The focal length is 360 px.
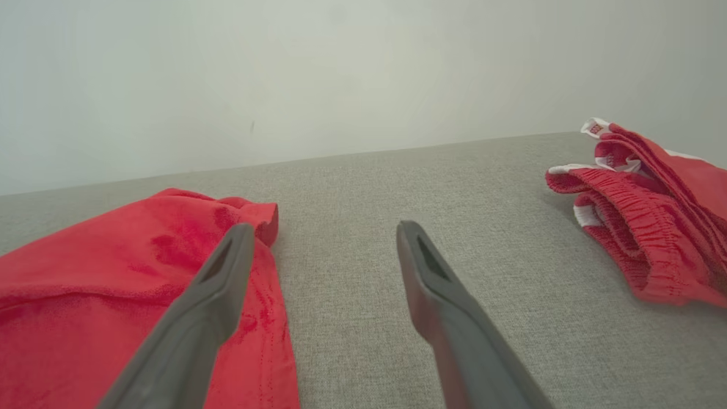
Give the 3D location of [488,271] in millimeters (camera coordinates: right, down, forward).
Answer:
(79, 43, 232)

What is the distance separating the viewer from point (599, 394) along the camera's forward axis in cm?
16.6

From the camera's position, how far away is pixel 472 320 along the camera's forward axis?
2.97 inches

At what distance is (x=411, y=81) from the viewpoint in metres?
0.552

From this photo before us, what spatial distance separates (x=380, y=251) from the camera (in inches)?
9.96

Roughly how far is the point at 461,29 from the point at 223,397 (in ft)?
1.750

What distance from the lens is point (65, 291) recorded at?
15.8 centimetres

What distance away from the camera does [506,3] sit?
51.1 cm

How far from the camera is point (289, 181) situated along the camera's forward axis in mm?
368

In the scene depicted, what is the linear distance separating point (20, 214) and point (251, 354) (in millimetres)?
338

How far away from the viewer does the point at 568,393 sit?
0.167 meters

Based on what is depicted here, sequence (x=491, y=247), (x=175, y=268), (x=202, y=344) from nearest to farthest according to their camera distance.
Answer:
1. (x=202, y=344)
2. (x=175, y=268)
3. (x=491, y=247)

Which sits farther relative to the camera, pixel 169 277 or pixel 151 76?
pixel 151 76

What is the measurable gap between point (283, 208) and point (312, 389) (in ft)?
0.565

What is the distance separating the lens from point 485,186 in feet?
1.071

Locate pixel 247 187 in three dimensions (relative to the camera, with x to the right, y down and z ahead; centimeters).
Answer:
(-11.8, -1.7, 36.2)

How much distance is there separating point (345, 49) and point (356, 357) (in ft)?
1.484

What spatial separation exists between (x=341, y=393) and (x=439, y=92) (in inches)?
19.17

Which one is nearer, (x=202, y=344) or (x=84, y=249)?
(x=202, y=344)

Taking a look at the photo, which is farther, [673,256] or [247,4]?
[247,4]

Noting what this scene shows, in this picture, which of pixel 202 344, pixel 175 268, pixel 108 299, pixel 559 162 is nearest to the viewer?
pixel 202 344

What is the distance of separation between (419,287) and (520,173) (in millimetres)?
293

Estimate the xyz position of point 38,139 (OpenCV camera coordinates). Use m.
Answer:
(-0.520, -0.106, 0.536)
